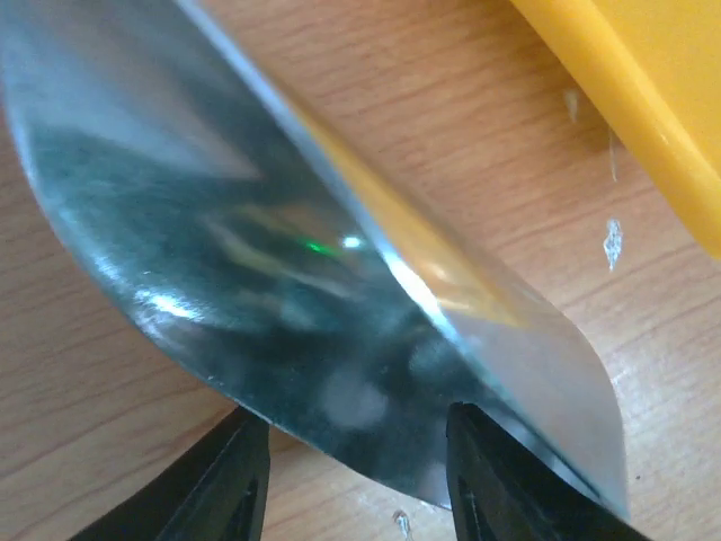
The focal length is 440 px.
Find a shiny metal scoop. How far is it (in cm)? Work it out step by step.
Position in the image: (264, 254)
Edges: (207, 381), (382, 175)
Apparent size = √((382 − 207)² + (381 − 175)²) = 270 px
Physical size ≈ 6.2 cm
Distance = focal length × physical size / apparent size = 440 × 6.2 / 270 = 10.1 cm
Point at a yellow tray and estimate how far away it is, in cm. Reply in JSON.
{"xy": [644, 56], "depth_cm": 7.7}
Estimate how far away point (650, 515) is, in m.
0.128
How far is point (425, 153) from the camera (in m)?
0.108
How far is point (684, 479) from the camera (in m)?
0.129
